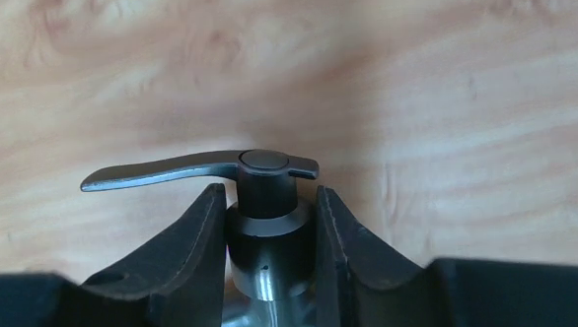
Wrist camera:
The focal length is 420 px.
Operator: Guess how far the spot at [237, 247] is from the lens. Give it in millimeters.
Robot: It's roughly 130 millimeters from the lens.
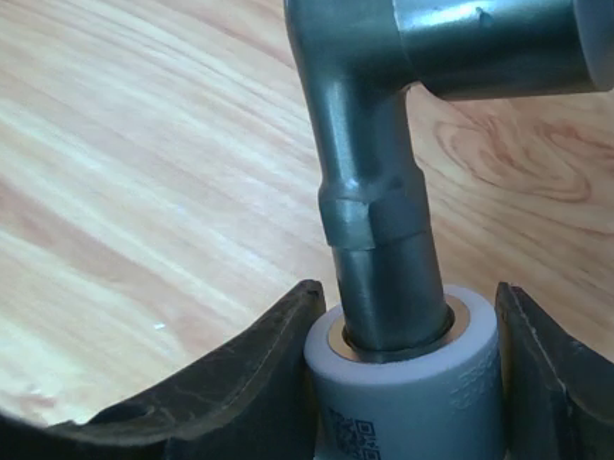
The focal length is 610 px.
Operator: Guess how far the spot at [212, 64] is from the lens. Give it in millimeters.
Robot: It's roughly 187 millimeters from the lens.
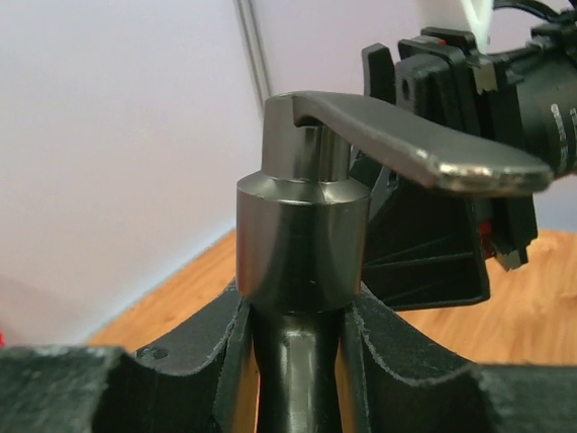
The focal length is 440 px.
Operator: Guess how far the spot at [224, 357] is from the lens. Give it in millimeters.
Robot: It's roughly 74 millimeters from the lens.
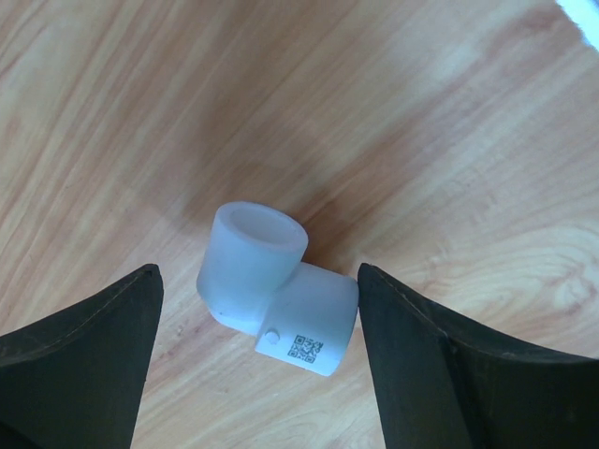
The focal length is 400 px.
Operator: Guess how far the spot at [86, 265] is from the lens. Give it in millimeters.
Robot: It's roughly 173 millimeters from the lens.
